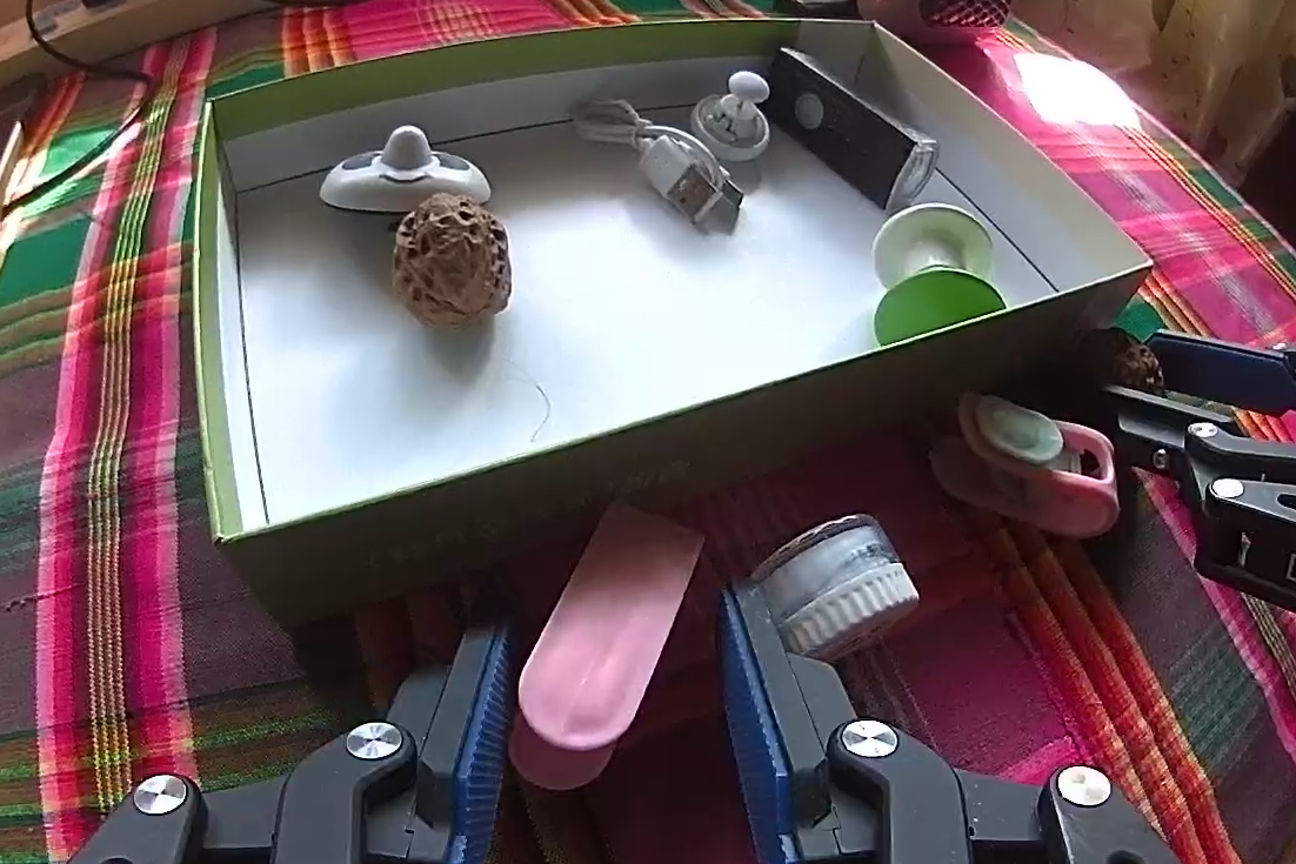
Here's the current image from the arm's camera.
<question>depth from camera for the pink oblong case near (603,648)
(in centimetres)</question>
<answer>10.3 cm</answer>
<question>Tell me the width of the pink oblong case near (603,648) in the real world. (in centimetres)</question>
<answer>1.8 cm</answer>
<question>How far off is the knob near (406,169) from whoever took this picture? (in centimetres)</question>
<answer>17.1 cm</answer>
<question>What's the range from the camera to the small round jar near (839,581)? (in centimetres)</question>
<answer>11.2 cm</answer>
